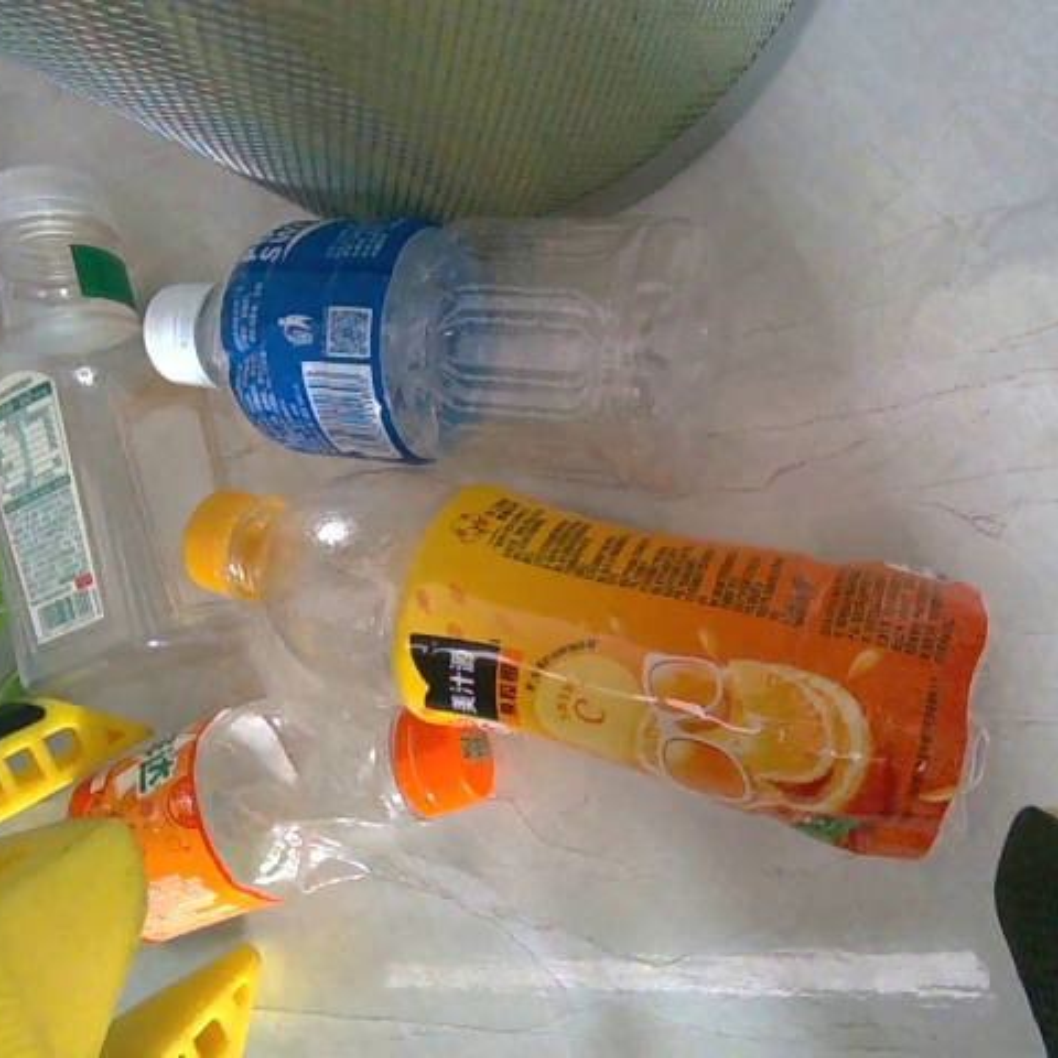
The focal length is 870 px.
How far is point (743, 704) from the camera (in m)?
0.173
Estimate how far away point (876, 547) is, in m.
0.223
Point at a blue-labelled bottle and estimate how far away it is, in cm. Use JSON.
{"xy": [545, 347], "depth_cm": 20.3}
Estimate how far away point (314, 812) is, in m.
0.272
